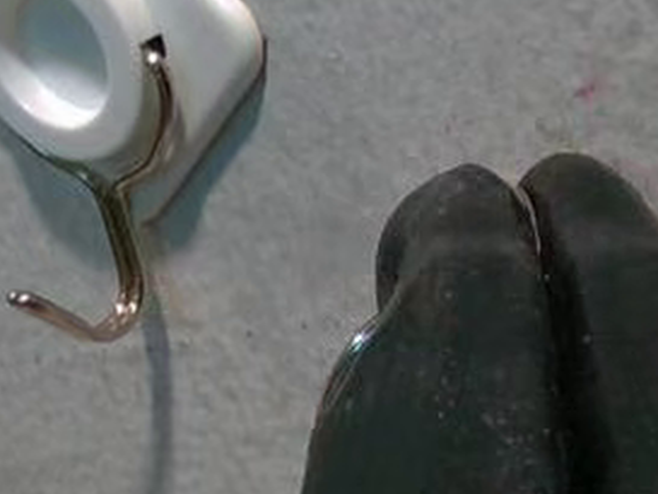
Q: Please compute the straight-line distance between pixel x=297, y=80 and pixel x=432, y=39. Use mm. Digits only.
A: 19
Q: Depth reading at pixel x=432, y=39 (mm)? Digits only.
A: 109
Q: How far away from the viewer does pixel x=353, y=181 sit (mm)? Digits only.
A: 122
